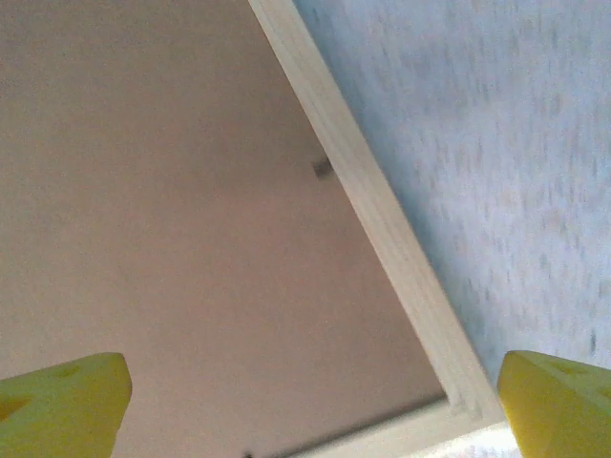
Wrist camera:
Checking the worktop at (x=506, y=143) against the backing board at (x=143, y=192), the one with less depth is the worktop.
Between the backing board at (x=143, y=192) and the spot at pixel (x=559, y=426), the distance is 0.210 m.
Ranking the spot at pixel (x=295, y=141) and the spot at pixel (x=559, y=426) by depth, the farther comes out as the spot at pixel (x=295, y=141).
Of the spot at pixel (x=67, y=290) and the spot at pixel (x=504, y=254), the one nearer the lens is the spot at pixel (x=504, y=254).
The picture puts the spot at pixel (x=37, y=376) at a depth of 0.077 m.
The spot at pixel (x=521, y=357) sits 0.084 m from the camera.
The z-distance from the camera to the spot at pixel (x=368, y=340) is 0.185 m.
